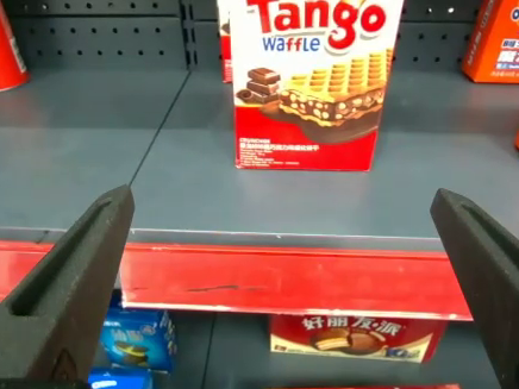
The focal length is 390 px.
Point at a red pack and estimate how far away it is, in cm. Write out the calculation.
Location: (326, 336)
Opposite edges: (271, 332), (438, 342)
Size in the image = √((438 − 271)² + (342 − 332)²) = 167 px
Actual size ≈ 26.4 cm
Depth = focal length × actual size / size in the image = 390 × 26.4 / 167 = 61.7 cm
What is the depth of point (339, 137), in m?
0.262
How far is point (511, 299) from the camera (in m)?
0.084
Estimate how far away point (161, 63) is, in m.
0.447
